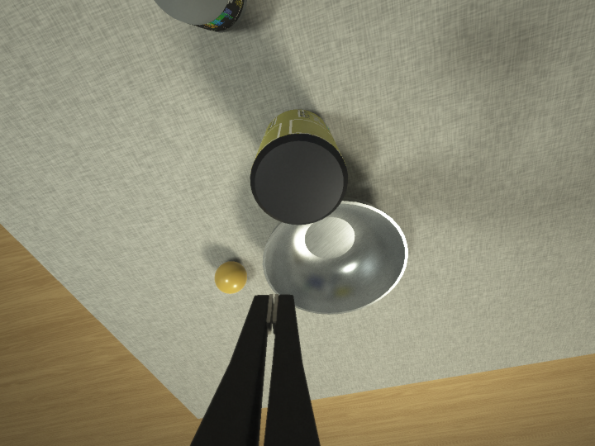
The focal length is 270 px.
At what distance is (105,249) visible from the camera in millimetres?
368

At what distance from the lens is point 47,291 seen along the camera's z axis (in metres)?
1.31

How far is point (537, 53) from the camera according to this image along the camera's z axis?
0.26 metres

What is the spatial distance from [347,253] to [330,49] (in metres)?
0.24

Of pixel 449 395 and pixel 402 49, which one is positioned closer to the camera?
pixel 402 49

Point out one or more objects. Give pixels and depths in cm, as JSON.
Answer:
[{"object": "bowl", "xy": [336, 258], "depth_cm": 37.5}, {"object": "ball", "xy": [230, 277], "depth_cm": 34.7}, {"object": "can", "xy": [298, 169], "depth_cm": 19.8}]

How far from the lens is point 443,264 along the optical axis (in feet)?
1.27

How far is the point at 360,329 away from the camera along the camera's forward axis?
460 mm

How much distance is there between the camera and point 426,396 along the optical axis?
1843mm

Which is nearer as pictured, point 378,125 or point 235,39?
point 235,39

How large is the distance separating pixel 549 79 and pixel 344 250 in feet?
0.90

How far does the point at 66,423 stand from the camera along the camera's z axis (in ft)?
6.52

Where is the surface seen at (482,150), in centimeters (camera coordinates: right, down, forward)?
(20.5, -8.0, 30.4)

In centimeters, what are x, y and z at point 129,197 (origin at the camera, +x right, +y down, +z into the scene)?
(-20.2, -3.0, 32.9)

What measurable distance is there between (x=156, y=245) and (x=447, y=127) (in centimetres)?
37.8

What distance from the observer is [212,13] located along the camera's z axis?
0.17 metres

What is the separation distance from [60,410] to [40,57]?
2.60m

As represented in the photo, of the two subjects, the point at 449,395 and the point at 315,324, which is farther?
the point at 449,395
